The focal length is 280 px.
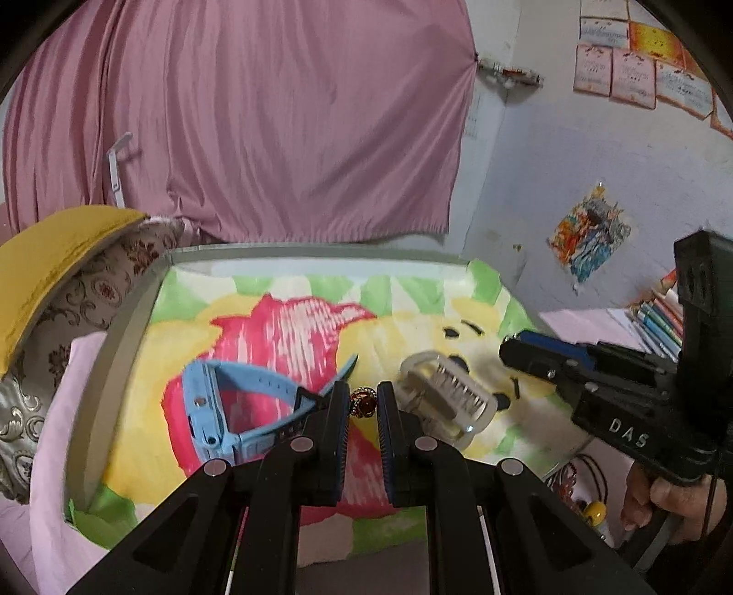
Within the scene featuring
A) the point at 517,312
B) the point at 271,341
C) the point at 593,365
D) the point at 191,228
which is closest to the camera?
the point at 593,365

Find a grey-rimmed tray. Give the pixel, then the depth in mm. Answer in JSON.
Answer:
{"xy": [119, 347], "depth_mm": 136}

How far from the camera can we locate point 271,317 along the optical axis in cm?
21.9

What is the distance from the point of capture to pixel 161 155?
0.796 metres

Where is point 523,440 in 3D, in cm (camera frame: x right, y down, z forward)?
(11.1, 8.3, 15.7)

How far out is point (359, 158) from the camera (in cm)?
106.0

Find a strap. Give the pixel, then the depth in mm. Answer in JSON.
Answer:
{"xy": [238, 412], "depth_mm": 144}

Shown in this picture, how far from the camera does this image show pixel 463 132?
1.082m

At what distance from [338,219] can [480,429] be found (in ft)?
3.998

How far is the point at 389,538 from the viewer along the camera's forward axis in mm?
88

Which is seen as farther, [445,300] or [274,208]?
[274,208]

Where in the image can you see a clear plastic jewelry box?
(446,398)

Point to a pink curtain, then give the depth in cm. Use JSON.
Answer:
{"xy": [274, 128], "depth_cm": 89.6}

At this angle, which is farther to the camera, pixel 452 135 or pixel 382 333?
pixel 452 135

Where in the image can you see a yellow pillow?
(50, 265)

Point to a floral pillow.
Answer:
(82,298)

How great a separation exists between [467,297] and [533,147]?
1.182 metres

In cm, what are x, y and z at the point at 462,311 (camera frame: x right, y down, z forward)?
(10.5, -0.7, 28.0)

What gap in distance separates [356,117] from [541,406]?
117.6cm

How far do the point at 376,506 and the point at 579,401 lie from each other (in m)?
0.103

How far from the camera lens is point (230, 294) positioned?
0.768 feet

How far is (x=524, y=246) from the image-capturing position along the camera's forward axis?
110.4 cm

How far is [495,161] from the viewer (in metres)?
1.172
